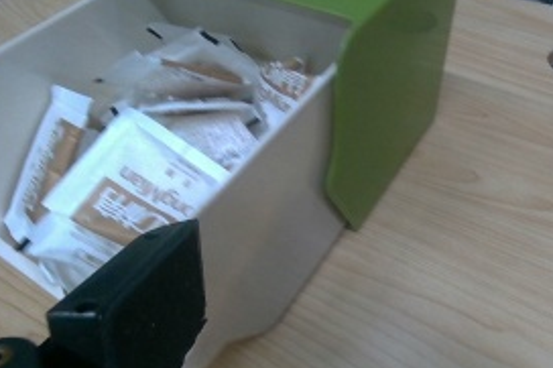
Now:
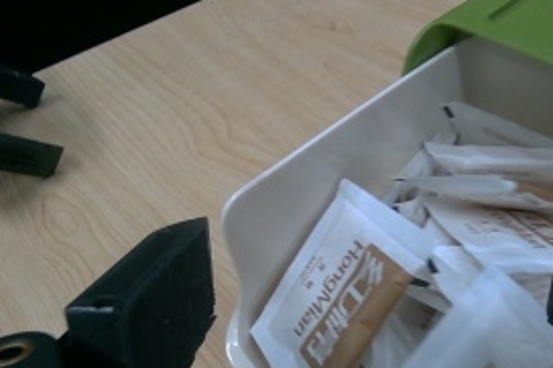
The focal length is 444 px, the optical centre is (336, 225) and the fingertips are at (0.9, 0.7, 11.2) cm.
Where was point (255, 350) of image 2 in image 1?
[5, 231]
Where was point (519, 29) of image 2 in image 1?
out of view
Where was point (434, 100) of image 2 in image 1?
[135, 23]
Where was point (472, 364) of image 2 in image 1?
[111, 169]
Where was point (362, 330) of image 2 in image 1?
[53, 176]
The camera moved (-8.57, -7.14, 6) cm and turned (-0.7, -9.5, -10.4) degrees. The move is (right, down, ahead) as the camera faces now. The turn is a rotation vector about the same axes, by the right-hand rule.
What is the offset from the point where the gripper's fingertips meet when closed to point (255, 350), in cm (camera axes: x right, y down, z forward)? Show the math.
In image 1: (5, 231)
Lens distortion: small
Without the rotation = (5, 231) rotated by (0.7, 9.5, 10.4) degrees = (112, 178)
Shift in y = 178 - 350 = -172 px
Pixels from centre = 178 - 225 = -47 px
Depth = (focal length * move down - pixels from centre * move ahead) / shift = (444 * (-7.14) - (-47) * 6) / (-172) = (-3170.16 - (-282)) / (-172) = -2888.16 / (-172) = 16.8 cm
Right of the camera = (x - centre x) * depth / focal length = (255 - 336) * 16.8 / 444 = -3.1 cm
Down from the camera = (y - centre y) * depth / focal length = (350 - 225) * 16.8 / 444 = 4.7 cm
Offset = (right, down, depth) - fingertips = (-3.1, 4.7, 16.8) - (0.9, 0.7, 11.2) = (-4.0, 4.0, 5.6) cm
If I closed now, would that point be between the fingertips? no
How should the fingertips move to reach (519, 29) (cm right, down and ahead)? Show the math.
In image 1: out of view, so can't triangulate
Depth by eye ≈ 15.7 cm
Right of the camera = (x - centre x) * depth / focal length = (519 - 336) * 15.7 / 444 = 6.5 cm
Down from the camera = (y - centre y) * depth / focal length = (29 - 225) * 15.7 / 444 = -6.9 cm
Offset = (right, down, depth) - fingertips = (6.5, -6.9, 15.7) - (0.9, 0.7, 11.2) = (5.6, -7.6, 4.5) cm
If I closed now, would that point be between the fingertips? no
